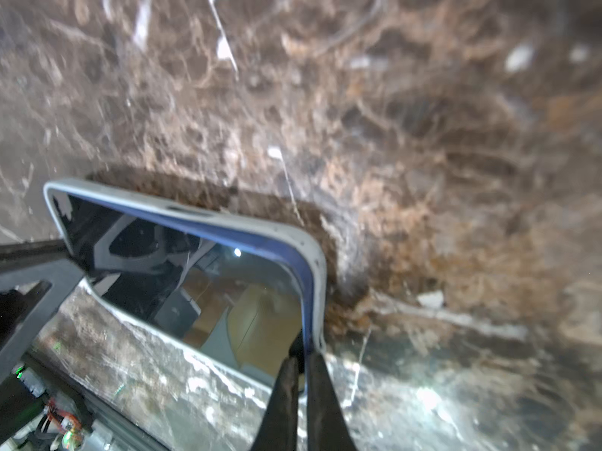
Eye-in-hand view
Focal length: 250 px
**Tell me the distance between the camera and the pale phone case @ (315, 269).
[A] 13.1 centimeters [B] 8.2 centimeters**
[B]

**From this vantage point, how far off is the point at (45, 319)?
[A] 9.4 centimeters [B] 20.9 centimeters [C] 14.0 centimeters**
[C]

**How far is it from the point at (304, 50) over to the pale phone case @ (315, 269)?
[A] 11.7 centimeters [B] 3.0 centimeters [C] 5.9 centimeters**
[C]

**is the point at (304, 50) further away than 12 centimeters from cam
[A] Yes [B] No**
[B]

